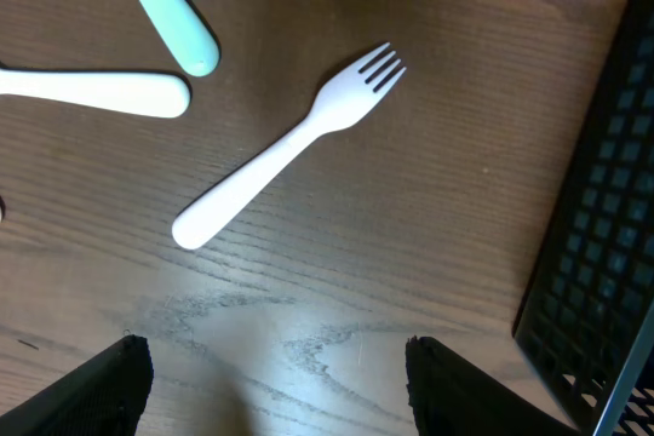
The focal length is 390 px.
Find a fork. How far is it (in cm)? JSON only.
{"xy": [359, 86], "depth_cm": 20.4}
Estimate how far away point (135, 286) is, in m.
0.245
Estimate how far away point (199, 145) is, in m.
0.223
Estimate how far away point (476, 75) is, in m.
0.209
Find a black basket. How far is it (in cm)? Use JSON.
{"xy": [587, 321], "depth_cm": 18.4}
